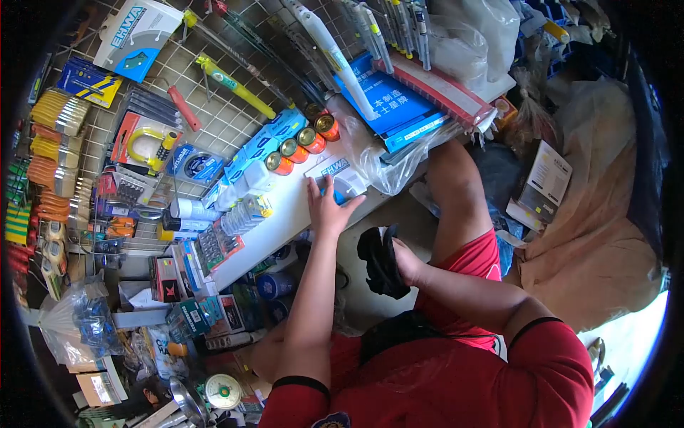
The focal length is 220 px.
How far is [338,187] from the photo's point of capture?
1.849 ft

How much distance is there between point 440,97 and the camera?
40.8 cm

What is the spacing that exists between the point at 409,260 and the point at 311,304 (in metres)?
0.213

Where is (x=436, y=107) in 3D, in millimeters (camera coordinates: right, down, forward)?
(220, -255, 428)

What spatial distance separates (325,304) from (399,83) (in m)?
0.547

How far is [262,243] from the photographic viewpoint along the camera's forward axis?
27.02 inches

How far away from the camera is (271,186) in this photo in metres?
0.613

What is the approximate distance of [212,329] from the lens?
65.8 cm

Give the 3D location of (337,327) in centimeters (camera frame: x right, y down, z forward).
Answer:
(-1.6, 44.6, 81.9)

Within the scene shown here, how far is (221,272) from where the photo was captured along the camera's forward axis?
71.1cm

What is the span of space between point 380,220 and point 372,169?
41.3 cm

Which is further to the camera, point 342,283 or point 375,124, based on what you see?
point 342,283

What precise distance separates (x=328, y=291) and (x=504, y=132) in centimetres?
65.1

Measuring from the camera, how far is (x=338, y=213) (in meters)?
0.502

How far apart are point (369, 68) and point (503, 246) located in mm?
622

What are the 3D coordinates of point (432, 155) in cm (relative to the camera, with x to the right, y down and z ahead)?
(26.9, -18.2, 59.1)

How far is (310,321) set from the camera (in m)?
0.385

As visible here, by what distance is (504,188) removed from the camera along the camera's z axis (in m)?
0.487

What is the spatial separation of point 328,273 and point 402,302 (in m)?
0.473
